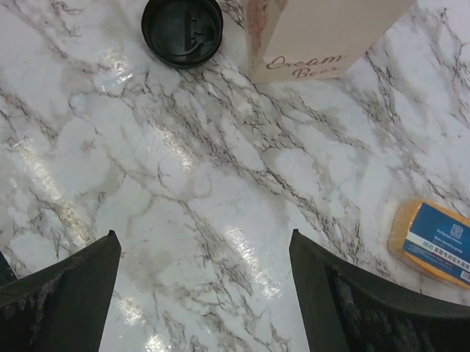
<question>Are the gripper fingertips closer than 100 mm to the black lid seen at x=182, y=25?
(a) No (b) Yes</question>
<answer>(a)</answer>
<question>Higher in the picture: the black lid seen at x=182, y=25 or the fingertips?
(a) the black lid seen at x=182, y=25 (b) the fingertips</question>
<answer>(a)</answer>
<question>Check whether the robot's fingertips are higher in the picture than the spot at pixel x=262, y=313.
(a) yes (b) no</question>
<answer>(a)</answer>
